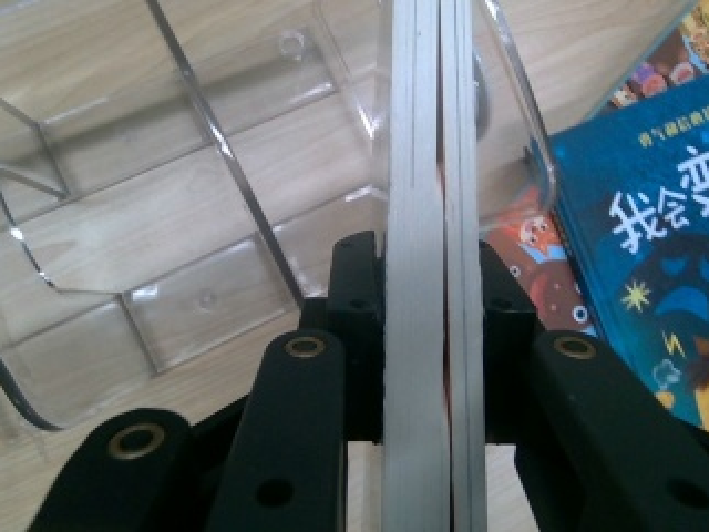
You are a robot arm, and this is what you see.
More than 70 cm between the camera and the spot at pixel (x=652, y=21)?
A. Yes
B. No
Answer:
B
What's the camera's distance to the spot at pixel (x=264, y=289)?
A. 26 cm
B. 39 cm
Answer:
A
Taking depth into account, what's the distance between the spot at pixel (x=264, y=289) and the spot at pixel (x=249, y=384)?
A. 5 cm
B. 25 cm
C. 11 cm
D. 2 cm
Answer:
A
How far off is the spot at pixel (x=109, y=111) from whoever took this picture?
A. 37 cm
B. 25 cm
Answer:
B
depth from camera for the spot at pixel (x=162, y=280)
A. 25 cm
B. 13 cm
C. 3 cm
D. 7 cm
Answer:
A
